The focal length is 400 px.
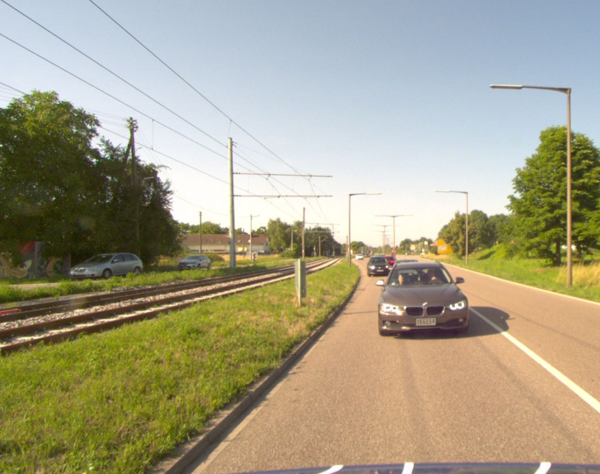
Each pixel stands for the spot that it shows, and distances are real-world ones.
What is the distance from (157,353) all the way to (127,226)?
96.4 ft

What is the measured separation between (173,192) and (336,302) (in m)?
27.2

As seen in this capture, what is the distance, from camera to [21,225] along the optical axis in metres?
30.7

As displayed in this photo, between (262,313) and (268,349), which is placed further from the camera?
(262,313)

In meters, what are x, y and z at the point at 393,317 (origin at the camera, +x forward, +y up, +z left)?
(7.42, -1.52, -1.81)

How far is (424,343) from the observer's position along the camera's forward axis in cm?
736

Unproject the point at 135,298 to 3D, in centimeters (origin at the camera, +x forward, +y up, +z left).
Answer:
(1755, -239, 585)

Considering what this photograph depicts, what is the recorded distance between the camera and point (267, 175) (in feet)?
108

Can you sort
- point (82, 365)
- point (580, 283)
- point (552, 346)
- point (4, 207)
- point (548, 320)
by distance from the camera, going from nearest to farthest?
point (82, 365) → point (552, 346) → point (548, 320) → point (580, 283) → point (4, 207)

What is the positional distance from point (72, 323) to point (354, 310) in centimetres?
708

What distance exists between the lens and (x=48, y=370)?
5.24 m

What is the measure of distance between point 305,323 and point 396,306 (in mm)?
2738

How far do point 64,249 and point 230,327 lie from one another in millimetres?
28091

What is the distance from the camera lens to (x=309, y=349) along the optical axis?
767cm

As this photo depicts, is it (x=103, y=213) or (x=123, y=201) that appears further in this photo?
(x=123, y=201)

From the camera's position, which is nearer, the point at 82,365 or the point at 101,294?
the point at 82,365

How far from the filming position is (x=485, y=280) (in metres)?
23.1

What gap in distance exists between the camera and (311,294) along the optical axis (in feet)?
45.9

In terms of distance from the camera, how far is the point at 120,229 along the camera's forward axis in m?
35.0

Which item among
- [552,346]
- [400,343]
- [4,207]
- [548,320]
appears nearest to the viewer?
[552,346]

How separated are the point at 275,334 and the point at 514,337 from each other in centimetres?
472

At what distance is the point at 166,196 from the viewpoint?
38.1 metres

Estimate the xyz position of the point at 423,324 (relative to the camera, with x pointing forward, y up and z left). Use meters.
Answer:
(7.20, -1.65, -2.33)
